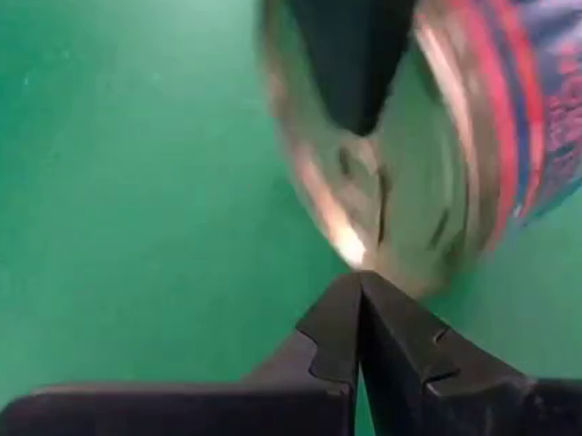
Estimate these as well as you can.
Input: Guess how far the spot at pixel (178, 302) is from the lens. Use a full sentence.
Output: The spot at pixel (178, 302) appears at a camera distance of 133mm.
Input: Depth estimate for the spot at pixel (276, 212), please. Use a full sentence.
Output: The distance between the lens and the spot at pixel (276, 212) is 145mm.
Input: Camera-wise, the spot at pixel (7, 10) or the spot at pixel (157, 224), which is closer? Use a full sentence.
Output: Measured from the camera, the closer of the spot at pixel (7, 10) and the spot at pixel (157, 224) is the spot at pixel (157, 224).
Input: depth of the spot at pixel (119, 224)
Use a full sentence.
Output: The distance between the camera and the spot at pixel (119, 224) comes out to 146mm.
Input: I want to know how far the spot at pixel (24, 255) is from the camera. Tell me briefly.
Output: The depth of the spot at pixel (24, 255) is 142mm.
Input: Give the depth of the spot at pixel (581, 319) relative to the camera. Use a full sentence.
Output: In camera coordinates, the spot at pixel (581, 319) has a depth of 125mm.
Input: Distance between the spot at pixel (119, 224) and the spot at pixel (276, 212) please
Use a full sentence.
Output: The direct distance between the spot at pixel (119, 224) and the spot at pixel (276, 212) works out to 50mm.
